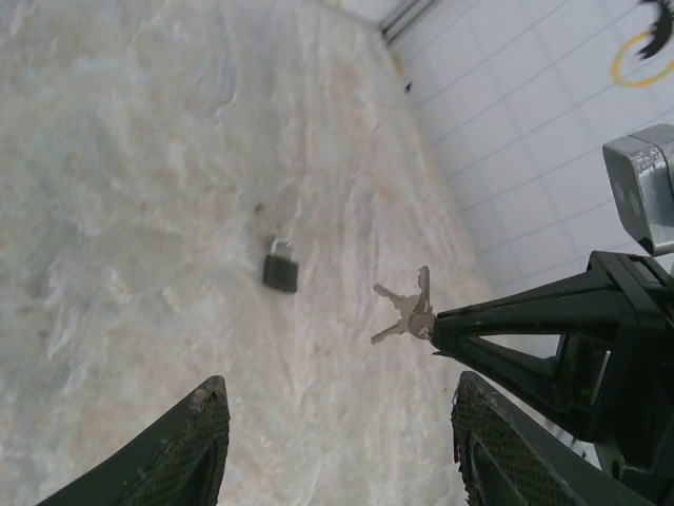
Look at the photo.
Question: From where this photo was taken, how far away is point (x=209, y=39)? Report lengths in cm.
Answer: approx. 42.4 cm

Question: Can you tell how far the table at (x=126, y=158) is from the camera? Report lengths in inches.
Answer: approx. 12.5 in

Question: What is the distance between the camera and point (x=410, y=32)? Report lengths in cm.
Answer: approx. 75.9 cm

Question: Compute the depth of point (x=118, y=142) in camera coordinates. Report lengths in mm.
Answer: approx. 316 mm

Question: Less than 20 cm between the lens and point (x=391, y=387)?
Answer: no

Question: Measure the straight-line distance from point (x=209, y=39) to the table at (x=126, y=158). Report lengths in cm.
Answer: approx. 18.6 cm

